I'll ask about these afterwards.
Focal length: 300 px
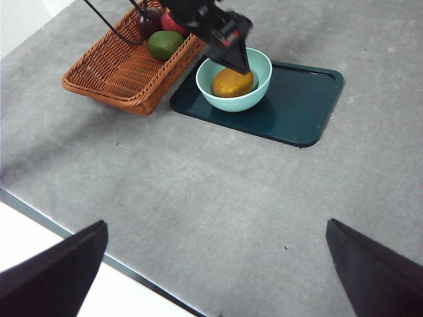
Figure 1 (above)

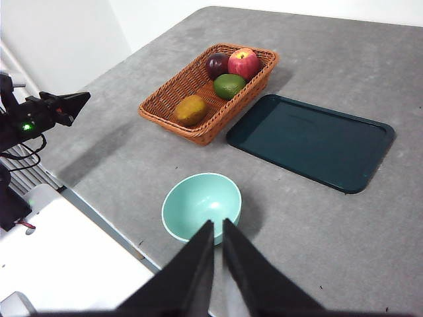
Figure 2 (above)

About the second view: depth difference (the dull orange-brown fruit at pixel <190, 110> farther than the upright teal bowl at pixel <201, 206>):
4.5 inches.
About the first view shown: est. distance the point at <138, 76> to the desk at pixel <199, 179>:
10.8 inches.
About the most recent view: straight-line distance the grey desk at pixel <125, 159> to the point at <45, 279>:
10.0 inches.
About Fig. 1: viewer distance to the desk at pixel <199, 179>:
17.2 inches.
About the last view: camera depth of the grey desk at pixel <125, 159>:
24.5 inches.
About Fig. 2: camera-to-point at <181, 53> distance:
34.6 inches.
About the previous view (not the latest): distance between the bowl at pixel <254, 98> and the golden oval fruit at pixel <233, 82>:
1.7 inches.
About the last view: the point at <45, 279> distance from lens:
18.6 inches.
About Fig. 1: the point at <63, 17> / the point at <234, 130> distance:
25.5 inches.
